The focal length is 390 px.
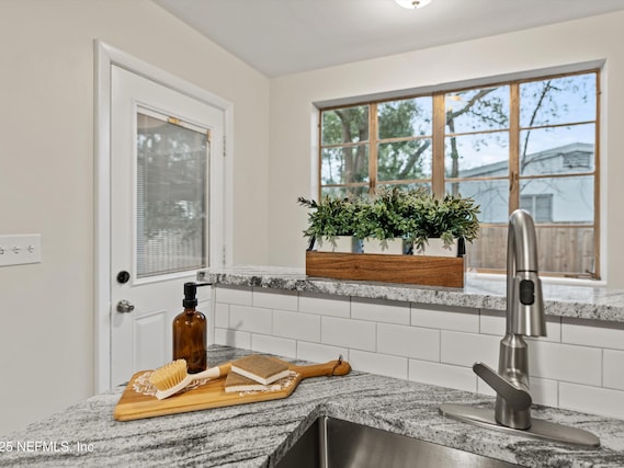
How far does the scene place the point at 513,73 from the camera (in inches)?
99.2

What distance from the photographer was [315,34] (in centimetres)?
256

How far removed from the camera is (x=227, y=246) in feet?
9.03

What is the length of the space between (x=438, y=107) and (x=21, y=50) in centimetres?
245

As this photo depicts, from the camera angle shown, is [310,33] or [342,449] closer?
[342,449]

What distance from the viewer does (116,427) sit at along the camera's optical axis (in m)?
0.69

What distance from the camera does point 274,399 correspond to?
80 centimetres

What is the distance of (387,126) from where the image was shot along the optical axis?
3.06 metres

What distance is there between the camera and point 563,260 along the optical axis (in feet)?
8.21

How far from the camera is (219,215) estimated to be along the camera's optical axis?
2.71 m

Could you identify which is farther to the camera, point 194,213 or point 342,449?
point 194,213

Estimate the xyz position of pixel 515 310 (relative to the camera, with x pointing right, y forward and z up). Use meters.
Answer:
(0.33, 0.63, -0.13)

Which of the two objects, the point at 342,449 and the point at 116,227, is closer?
the point at 342,449

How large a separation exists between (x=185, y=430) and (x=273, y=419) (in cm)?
15

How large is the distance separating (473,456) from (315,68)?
2991 mm

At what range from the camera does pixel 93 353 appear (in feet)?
5.99

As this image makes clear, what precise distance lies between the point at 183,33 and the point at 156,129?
670mm

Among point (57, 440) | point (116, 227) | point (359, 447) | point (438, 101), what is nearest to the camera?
point (57, 440)

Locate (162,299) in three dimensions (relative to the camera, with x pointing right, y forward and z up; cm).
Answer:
(-84, 222, -37)

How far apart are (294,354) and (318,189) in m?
2.32

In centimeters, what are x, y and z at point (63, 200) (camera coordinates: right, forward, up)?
(-108, 172, 15)

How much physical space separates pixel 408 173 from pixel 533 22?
1215mm

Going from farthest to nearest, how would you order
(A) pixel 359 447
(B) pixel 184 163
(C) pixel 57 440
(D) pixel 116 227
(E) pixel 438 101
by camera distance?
(E) pixel 438 101 > (B) pixel 184 163 > (D) pixel 116 227 > (A) pixel 359 447 > (C) pixel 57 440
